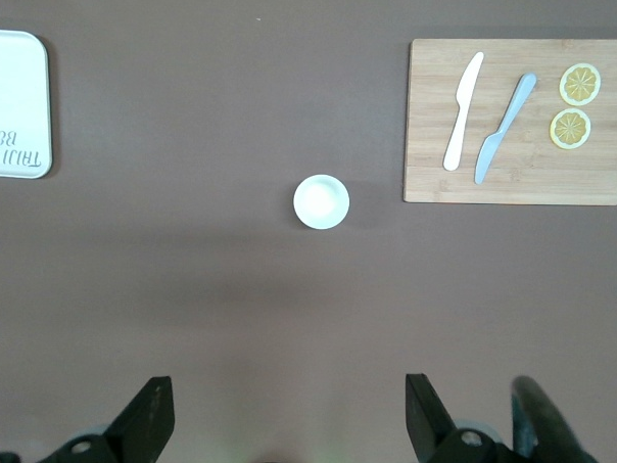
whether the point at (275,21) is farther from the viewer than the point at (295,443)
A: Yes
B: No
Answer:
B
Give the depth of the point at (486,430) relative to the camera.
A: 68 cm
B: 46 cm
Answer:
A
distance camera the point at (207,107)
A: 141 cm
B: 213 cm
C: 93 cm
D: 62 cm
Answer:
D
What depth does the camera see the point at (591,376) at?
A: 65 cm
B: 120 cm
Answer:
A
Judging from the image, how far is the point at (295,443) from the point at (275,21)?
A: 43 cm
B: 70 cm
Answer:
B
